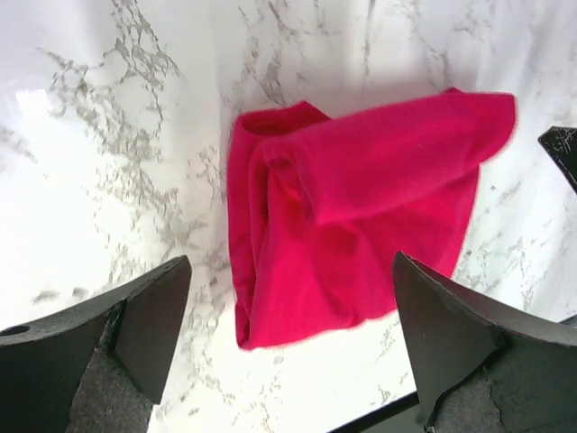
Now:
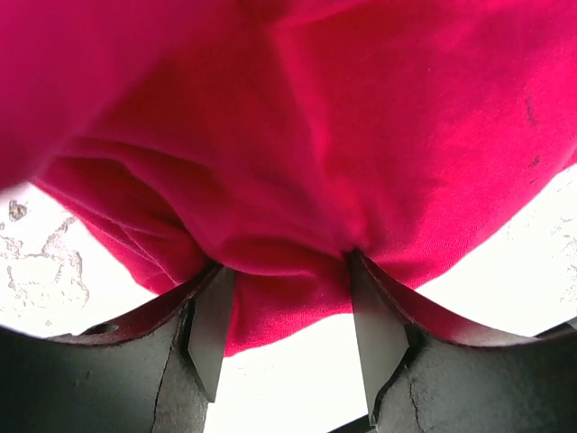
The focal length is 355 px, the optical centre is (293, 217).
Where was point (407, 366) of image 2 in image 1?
on the gripper
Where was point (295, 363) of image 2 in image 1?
[290, 384]
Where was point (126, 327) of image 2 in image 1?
on the gripper
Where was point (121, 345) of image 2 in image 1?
on the gripper
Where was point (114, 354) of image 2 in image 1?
on the gripper
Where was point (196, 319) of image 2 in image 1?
on the gripper
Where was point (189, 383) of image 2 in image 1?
on the gripper
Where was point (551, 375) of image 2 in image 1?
on the gripper
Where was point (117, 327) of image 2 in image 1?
on the gripper
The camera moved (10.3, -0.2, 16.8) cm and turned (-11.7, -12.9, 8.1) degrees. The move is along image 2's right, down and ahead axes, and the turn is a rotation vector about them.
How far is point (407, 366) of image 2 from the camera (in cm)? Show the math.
In image 1: it moves with the camera, so can't triangulate
Depth ≈ 7.2 cm
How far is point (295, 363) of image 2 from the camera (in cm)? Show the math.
In image 1: (290, 384)
Lens distortion: small
Corrected for the turn = (290, 384) rotated by (11.7, 12.9, -8.1) degrees = (386, 299)
Parallax in x = 386 - 295 = 91 px
Pixels from centre = 386 - 293 = 93 px
Depth = (focal length * move right - pixels from centre * move ahead) / parallax = (355 * 10.3 - 93 * 16.8) / 91 = (3656.5 - 1562.4) / 91 = 2094.1 / 91 = 23.0 cm
